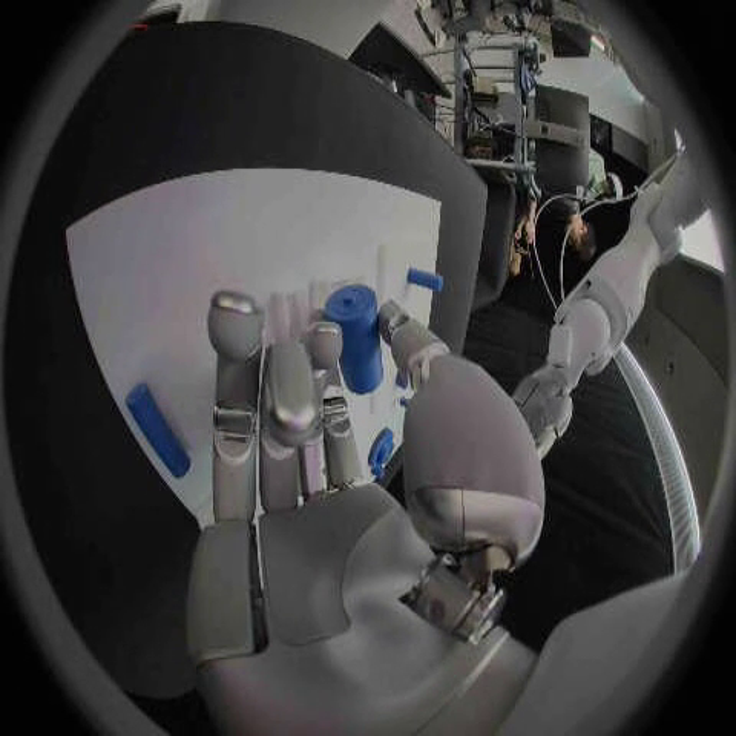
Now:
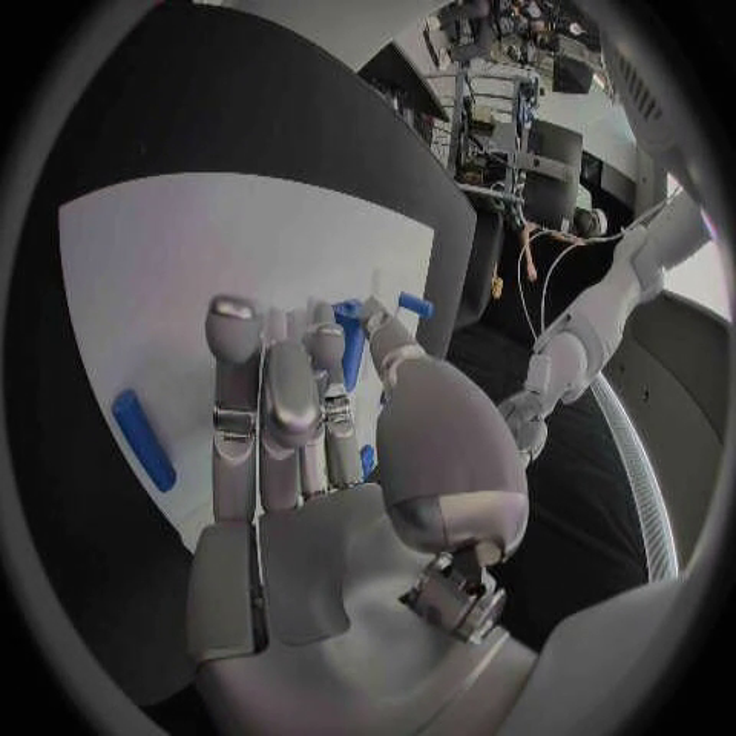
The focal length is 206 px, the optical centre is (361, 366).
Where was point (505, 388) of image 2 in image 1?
[527, 364]
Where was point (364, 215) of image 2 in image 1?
[365, 194]
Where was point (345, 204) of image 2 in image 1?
[344, 185]
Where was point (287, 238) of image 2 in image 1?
[287, 225]
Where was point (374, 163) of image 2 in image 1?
[371, 141]
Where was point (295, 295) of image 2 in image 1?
[299, 280]
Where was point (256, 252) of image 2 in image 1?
[257, 241]
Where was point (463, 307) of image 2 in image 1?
[480, 284]
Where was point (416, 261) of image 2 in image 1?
[425, 237]
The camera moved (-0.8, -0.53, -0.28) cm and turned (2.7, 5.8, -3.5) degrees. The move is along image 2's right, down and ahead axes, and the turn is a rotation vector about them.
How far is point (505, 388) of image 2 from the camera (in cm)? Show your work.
Same point in image 1: (527, 364)
Lens distortion: too large to triangulate
Estimated depth ~ 157.7 cm
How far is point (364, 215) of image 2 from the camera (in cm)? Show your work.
Same point in image 1: (365, 194)
Lens distortion: too large to triangulate
Estimated depth ~ 16.8 cm
